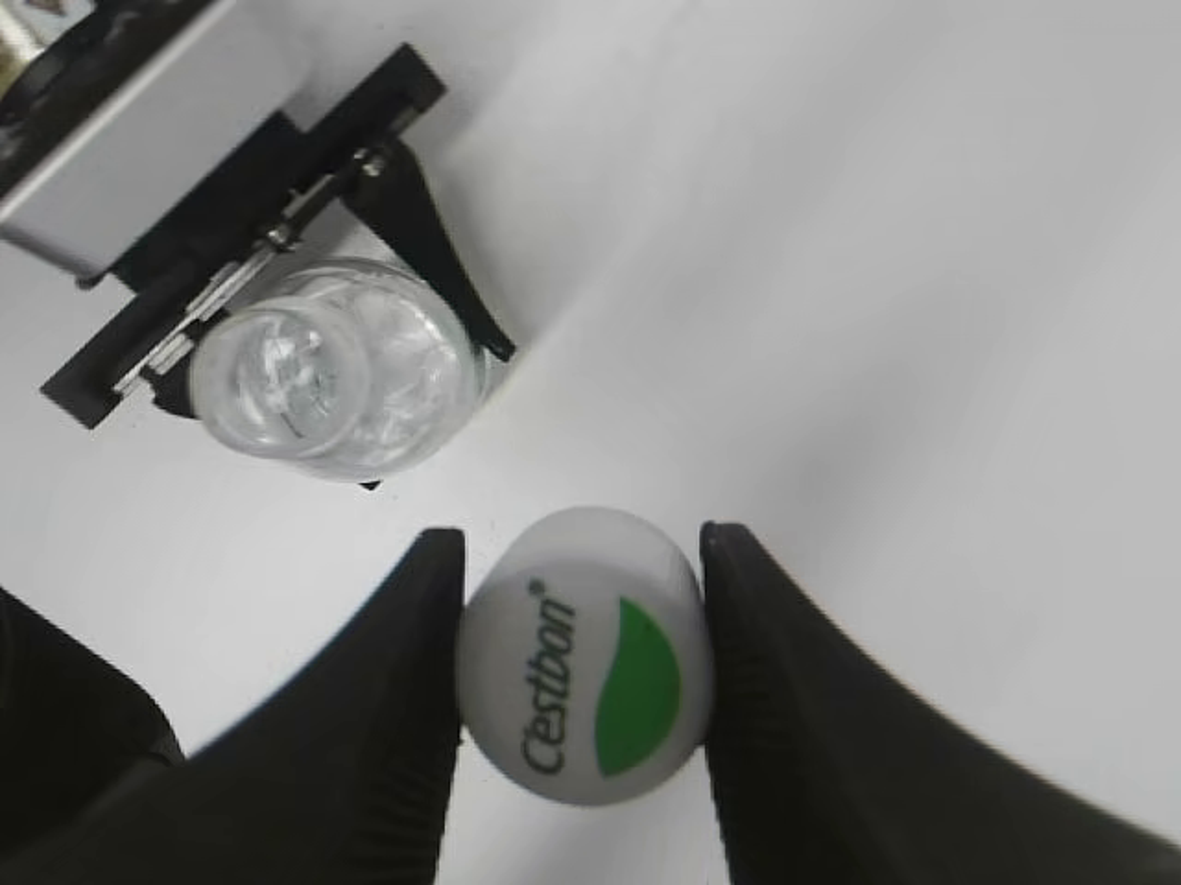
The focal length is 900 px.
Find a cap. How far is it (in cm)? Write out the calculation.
Position in the image: (585, 653)
Opposite edges: (584, 507), (584, 806)
Span in pixels = 806 - 507 = 299 px
Real span ≈ 3.4 cm
Depth = focal length × real span / span in pixels = 900 × 3.4 / 299 = 10.2 cm
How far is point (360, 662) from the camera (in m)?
0.085
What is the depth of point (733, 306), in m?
0.338
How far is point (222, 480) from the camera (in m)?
0.337
